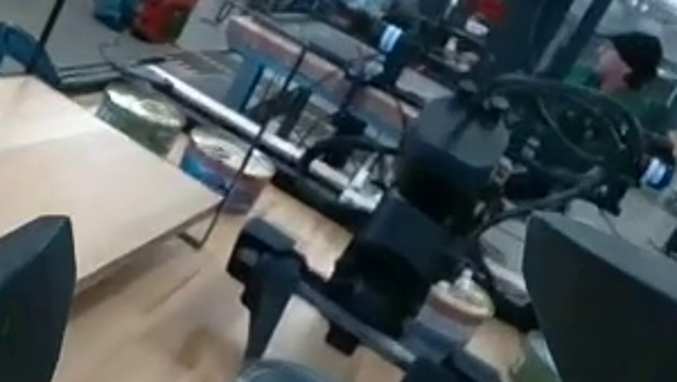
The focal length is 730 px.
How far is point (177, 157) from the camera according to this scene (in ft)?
2.312

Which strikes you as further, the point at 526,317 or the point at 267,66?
the point at 267,66

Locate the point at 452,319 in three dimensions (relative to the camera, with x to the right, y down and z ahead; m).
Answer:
(0.089, 0.102, 0.618)

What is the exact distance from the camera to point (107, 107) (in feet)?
2.232

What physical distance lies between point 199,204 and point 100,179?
7.6cm

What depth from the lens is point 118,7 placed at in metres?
4.014

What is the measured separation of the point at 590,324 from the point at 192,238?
0.495 meters

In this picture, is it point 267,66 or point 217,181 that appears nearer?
point 217,181

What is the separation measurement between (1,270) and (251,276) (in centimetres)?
39.1

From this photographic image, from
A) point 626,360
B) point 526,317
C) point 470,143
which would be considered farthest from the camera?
point 526,317

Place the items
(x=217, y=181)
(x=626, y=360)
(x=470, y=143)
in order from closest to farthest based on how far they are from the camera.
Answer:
1. (x=626, y=360)
2. (x=470, y=143)
3. (x=217, y=181)

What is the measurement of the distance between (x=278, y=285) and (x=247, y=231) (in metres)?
0.040

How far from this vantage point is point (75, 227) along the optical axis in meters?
0.411

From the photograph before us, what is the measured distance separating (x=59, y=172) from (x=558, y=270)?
1.354ft

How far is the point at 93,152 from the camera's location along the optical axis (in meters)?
0.514

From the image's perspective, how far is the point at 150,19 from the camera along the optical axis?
408.0cm

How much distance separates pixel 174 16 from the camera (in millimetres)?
4081

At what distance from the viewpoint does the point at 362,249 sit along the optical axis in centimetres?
46.9

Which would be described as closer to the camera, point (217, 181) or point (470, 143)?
point (470, 143)

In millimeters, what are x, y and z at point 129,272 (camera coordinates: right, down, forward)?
(-142, 55, 487)

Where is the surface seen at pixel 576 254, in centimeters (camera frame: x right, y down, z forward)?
(3.0, 0.8, 9.9)

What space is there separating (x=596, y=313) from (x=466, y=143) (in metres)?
0.381

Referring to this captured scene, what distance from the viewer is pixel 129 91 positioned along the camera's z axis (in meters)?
0.729
